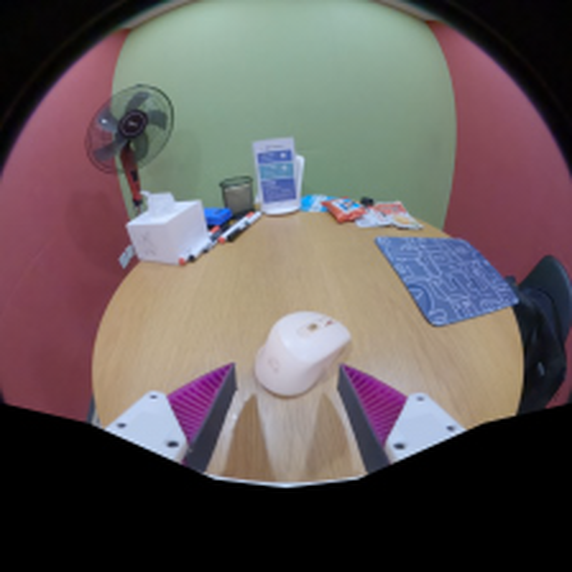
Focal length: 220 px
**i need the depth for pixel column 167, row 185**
I'd say 1.175 meters.

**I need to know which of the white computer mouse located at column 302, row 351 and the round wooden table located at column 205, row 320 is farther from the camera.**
That would be the round wooden table.

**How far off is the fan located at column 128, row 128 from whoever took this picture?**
Roughly 0.535 meters from the viewpoint.

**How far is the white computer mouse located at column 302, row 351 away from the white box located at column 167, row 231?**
Close to 0.324 meters.

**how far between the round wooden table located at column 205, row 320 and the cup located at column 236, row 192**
Estimated: 0.361 meters.

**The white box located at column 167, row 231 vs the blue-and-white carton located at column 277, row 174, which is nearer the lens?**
Pretty sure it's the white box.

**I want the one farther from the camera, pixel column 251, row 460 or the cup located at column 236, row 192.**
The farther one is the cup located at column 236, row 192.

